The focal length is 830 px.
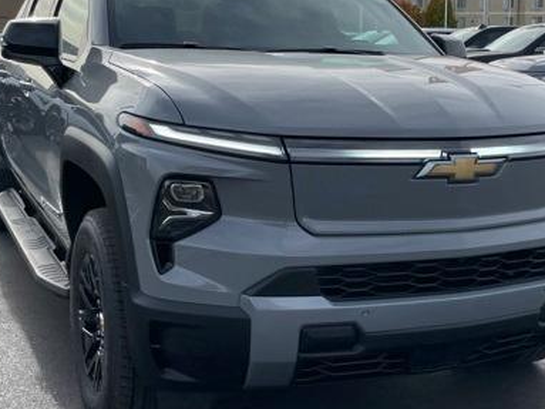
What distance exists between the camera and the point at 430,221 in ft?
8.45

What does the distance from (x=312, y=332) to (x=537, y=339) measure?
2.84ft

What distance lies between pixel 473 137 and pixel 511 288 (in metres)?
0.50

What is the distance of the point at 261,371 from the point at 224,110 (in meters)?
0.79

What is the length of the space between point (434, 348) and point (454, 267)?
0.26 meters

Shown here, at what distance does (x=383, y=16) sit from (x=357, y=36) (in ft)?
1.49

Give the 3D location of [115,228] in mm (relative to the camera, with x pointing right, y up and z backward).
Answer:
(-497, -76, -2689)

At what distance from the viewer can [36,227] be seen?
4.60 meters

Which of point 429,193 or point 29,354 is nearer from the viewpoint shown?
point 429,193

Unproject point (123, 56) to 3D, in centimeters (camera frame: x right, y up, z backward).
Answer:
(-56, 56, -316)

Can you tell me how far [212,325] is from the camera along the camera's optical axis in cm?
244

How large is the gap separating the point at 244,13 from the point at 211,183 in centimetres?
153

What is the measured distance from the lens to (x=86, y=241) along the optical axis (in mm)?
2926

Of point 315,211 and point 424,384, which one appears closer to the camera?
point 315,211

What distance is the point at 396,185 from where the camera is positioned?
8.27 ft

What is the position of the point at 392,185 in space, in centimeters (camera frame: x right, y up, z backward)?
(36, 6, -252)

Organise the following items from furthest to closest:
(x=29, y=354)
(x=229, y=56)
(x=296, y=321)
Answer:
(x=29, y=354) > (x=229, y=56) > (x=296, y=321)

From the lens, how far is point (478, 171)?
2596 mm

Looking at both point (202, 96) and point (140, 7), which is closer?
point (202, 96)

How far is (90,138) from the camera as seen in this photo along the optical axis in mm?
2913

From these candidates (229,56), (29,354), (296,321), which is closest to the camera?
(296,321)

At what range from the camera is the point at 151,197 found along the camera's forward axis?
249cm

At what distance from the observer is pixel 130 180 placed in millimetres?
2575
